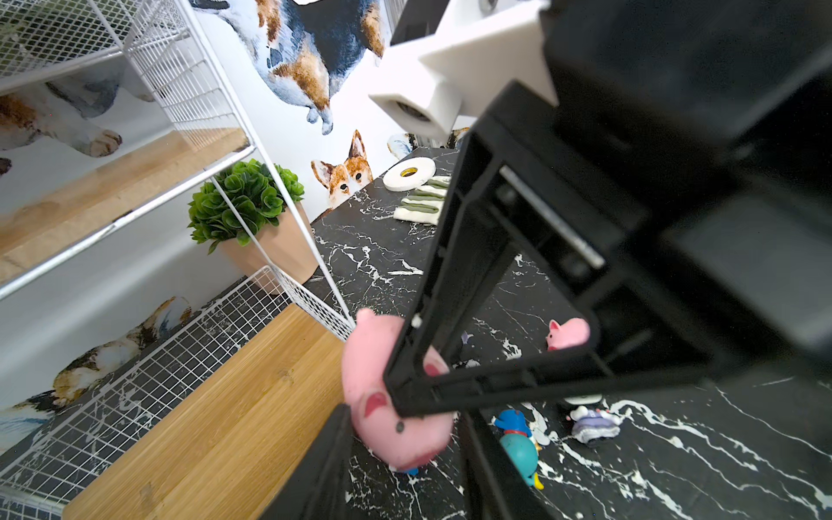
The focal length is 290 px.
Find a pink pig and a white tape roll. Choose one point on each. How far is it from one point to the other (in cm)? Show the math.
Pink pig: pixel (405, 441), depth ≈ 8.6 cm
White tape roll: pixel (414, 170), depth ≈ 65.9 cm
Offset across the image ≈ 22.9 cm
Depth offset = 65.9 − 8.6 = 57.3 cm
Distance = √(offset across the image² + depth offset²) = √(22.9² + 57.3²) = 61.7 cm
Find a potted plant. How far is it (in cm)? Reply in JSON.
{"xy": [247, 183], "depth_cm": 36.4}
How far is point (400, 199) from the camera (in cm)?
59.4
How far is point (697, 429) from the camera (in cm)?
21.9
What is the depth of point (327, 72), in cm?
58.8
